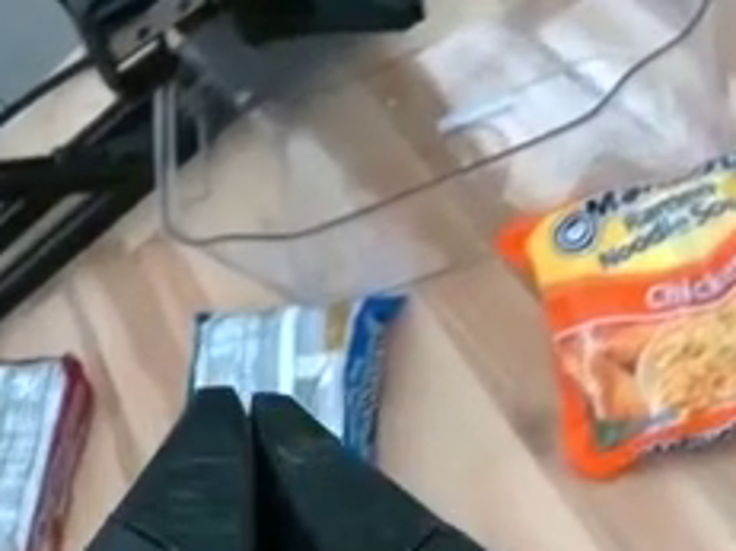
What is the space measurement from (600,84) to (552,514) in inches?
8.47

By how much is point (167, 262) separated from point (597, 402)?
28.1 cm

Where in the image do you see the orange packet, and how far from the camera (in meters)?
[734, 297], 0.433 meters

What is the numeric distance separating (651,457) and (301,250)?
17.5 cm

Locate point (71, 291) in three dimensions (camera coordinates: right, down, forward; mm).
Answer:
(-193, 11, 653)

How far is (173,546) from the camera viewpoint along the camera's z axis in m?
0.071

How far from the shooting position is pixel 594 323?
462 mm

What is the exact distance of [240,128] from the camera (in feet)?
2.113

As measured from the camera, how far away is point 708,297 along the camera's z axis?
0.438 metres

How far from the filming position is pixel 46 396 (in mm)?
578

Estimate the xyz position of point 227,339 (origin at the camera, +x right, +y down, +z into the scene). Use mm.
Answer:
(-75, 33, 538)

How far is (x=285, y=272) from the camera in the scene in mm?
507

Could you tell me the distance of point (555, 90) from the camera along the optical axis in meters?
0.554

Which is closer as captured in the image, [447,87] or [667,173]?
[667,173]

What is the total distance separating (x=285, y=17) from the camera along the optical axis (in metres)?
0.409

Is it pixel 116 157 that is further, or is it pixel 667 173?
pixel 116 157

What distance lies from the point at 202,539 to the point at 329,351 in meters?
0.434
